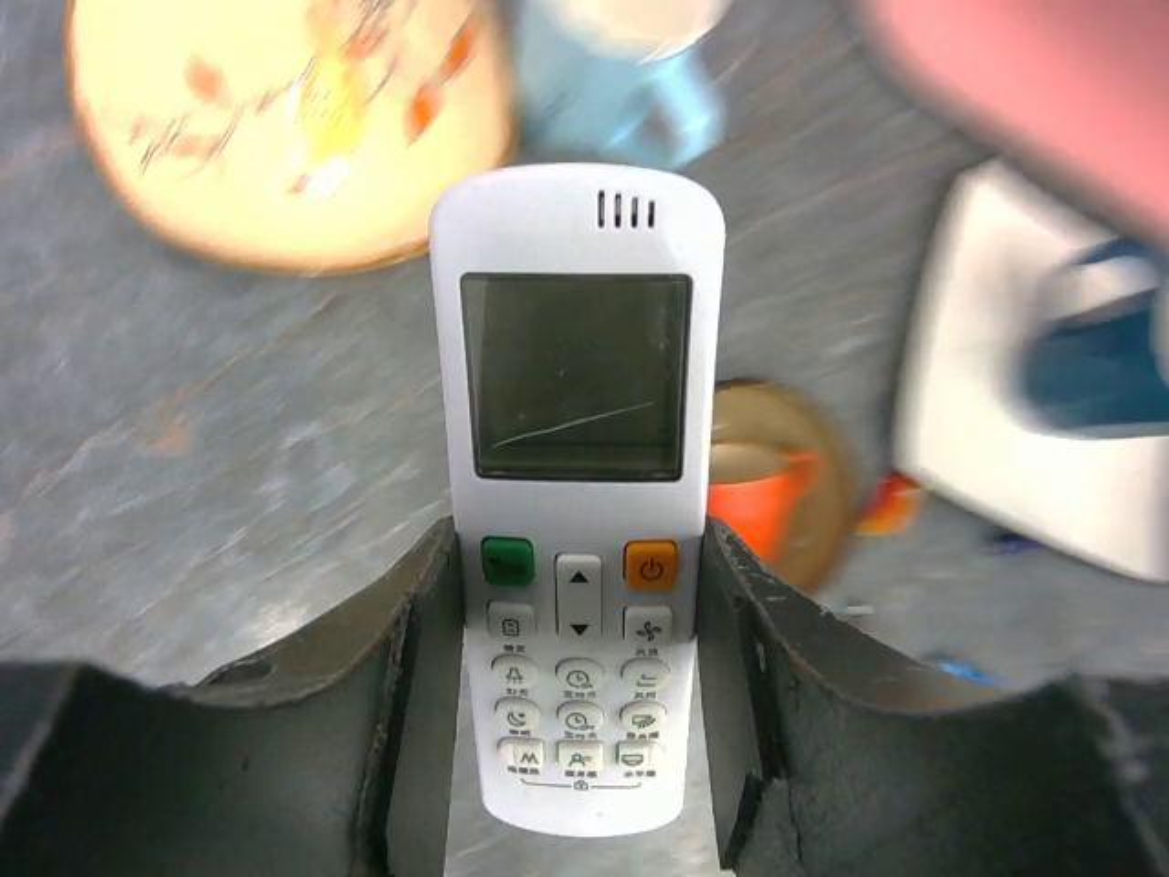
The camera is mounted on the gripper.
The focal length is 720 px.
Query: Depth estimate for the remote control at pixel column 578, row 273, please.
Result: It's 4.4 inches away.
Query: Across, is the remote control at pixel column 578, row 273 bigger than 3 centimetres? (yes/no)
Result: Yes.
